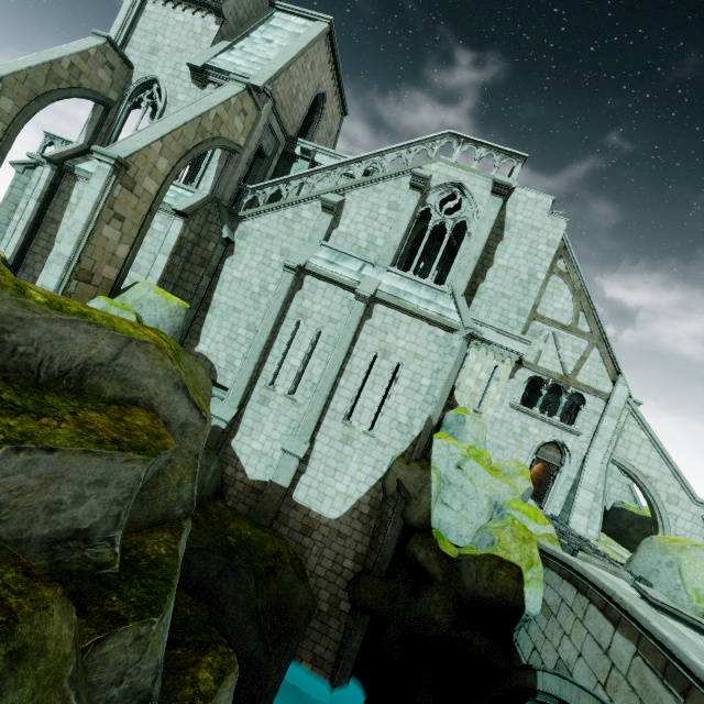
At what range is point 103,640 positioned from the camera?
12.6 ft

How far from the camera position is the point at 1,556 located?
3.41m

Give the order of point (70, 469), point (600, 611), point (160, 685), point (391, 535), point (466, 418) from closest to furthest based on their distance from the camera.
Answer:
point (70, 469)
point (160, 685)
point (600, 611)
point (391, 535)
point (466, 418)

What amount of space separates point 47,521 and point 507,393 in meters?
17.1

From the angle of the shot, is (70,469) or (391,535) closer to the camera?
(70,469)

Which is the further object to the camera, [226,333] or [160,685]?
[226,333]

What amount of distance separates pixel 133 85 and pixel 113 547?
67.1 ft

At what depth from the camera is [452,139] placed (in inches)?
597

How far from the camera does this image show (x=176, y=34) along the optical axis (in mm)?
16609

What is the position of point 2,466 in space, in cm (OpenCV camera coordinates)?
(-375, 124, 378)

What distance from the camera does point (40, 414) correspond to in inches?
179

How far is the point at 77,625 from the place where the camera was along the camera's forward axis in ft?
12.6

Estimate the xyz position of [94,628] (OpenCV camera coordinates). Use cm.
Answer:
(-283, 304, 387)

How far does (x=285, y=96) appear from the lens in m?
17.5

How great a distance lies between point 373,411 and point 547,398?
15943 mm

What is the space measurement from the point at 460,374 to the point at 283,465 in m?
8.97

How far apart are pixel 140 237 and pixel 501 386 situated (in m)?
15.9

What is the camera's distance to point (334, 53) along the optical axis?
774 inches

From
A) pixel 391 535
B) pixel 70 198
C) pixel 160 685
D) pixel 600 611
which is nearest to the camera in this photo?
pixel 160 685

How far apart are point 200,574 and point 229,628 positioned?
1549mm

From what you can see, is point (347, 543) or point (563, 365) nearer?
point (347, 543)

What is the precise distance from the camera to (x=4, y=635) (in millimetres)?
2807

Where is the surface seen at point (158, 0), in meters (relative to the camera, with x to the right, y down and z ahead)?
(-9.27, -16.88, 16.91)
